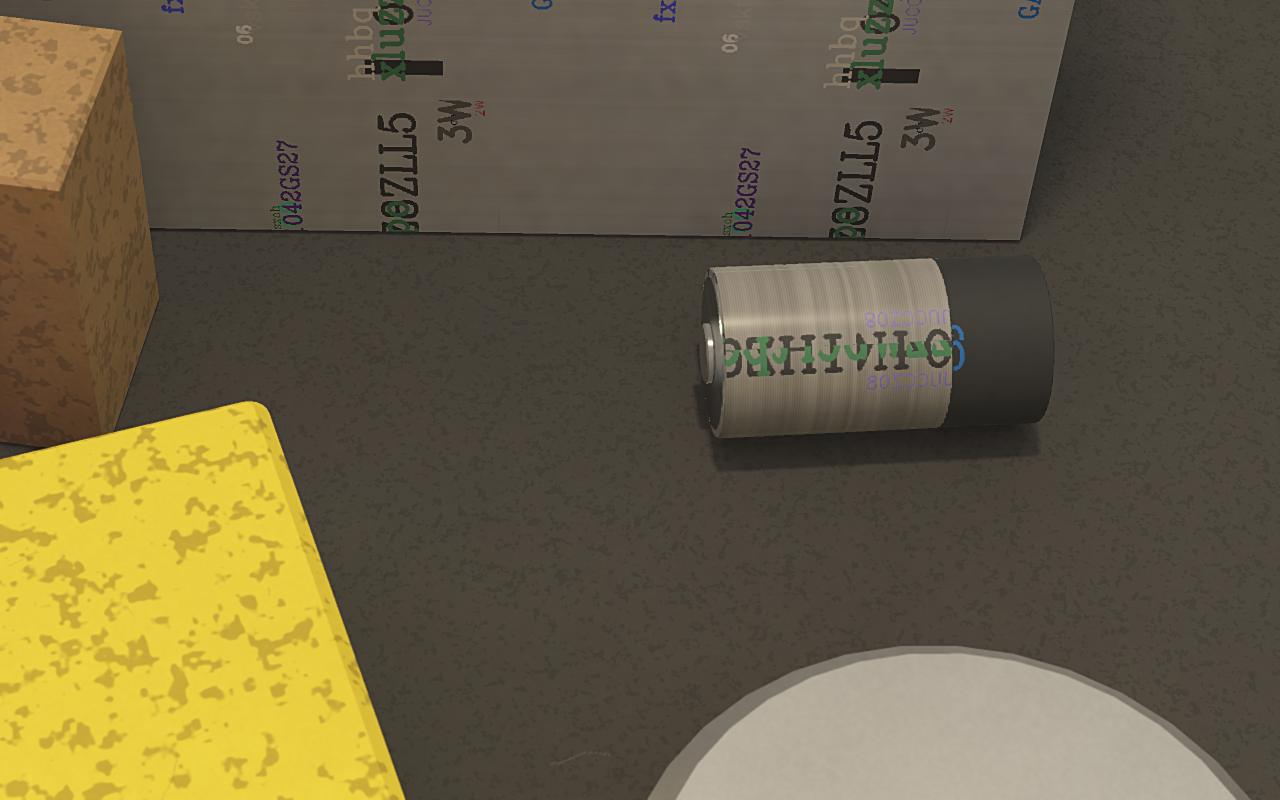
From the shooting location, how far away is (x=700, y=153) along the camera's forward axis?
40.9 centimetres

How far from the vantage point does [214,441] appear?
1.128 ft

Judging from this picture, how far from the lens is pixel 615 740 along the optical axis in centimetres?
36.0

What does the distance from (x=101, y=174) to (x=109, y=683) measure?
0.271ft

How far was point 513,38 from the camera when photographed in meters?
0.39

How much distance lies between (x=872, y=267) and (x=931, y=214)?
0.123 ft

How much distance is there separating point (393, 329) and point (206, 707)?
0.344 ft

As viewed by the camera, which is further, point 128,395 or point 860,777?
point 128,395

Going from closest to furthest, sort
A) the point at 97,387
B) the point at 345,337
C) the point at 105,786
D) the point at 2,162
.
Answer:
the point at 105,786, the point at 2,162, the point at 97,387, the point at 345,337

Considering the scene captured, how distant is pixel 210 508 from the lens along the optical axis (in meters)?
0.34

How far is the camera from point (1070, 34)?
462 millimetres

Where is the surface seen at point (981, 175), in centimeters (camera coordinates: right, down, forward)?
(5.5, -3.6, 41.5)

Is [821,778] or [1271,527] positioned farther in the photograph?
[1271,527]

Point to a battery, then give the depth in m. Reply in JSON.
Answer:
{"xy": [876, 345], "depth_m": 0.380}

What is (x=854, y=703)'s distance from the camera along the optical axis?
0.32 m

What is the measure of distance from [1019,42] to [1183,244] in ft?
0.18

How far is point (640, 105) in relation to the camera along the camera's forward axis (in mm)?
401

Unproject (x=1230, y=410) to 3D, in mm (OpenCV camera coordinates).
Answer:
(93, 2, 405)
